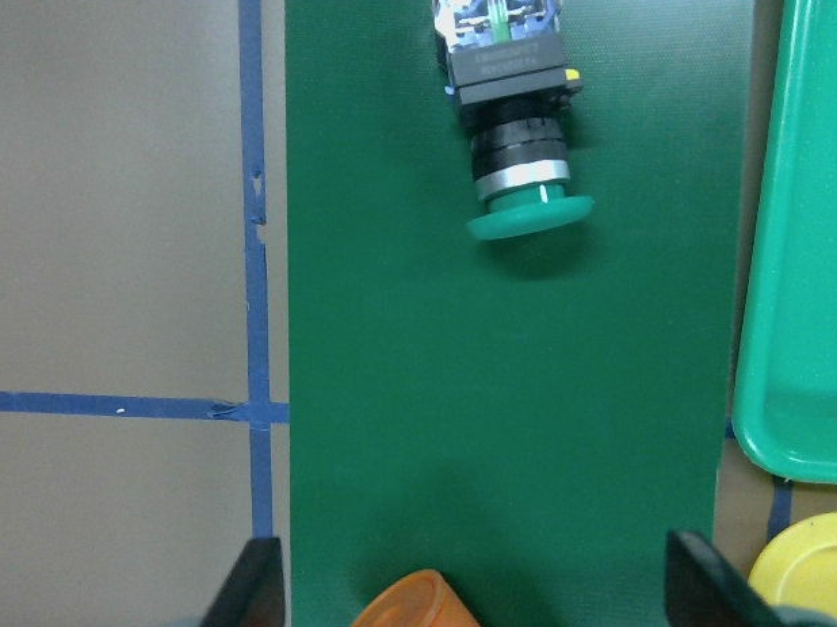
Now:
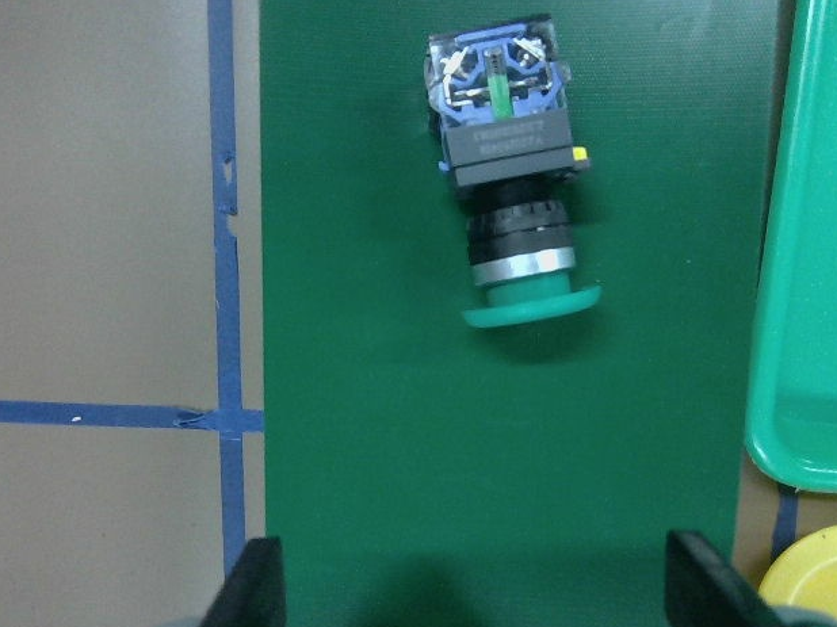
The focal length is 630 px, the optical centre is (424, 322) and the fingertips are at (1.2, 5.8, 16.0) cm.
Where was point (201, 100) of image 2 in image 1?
[233, 121]
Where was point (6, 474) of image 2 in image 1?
[57, 462]
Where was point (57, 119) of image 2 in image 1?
[103, 141]
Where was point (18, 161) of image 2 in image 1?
[68, 178]
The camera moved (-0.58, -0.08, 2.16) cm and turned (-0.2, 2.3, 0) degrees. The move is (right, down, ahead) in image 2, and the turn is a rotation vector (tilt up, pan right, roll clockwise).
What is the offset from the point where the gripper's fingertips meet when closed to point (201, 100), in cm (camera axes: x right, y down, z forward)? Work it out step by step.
Match in image 1: (233, 121)
Lens distortion: small
Without the rotation = (233, 121) rotated by (0.2, -2.3, 0) degrees = (205, 116)
Disparity in y = 116 - 100 = 16 px
Pixels from centre = 116 - 322 = -206 px
Depth = (focal length * move down - pixels from centre * move ahead) / disparity = (630 * (-0.08) - (-206) * 2.16) / 16 = (-50.4 - (-444.96)) / 16 = 394.56 / 16 = 24.7 cm
Right of the camera = (x - centre x) * depth / focal length = (201 - 424) * 24.7 / 630 = -8.7 cm
Down from the camera = (y - centre y) * depth / focal length = (100 - 322) * 24.7 / 630 = -8.7 cm
Offset = (right, down, depth) - fingertips = (-8.7, -8.7, 24.7) - (1.2, 5.8, 16.0) = (-9.9, -14.5, 8.7) cm
Between the fingers? no
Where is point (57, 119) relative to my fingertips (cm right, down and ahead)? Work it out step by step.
Match in image 1: (103, 141)
Lens distortion: small, but there's too little parallax to triangulate reliably
Estimated depth: about 25.8 cm
Right of the camera = (x - centre x) * depth / focal length = (57 - 424) * 25.8 / 630 = -15.0 cm
Down from the camera = (y - centre y) * depth / focal length = (119 - 322) * 25.8 / 630 = -8.3 cm
Offset = (right, down, depth) - fingertips = (-15.0, -8.3, 25.8) - (1.2, 5.8, 16.0) = (-16.2, -14.1, 9.8) cm
Between the fingers? no
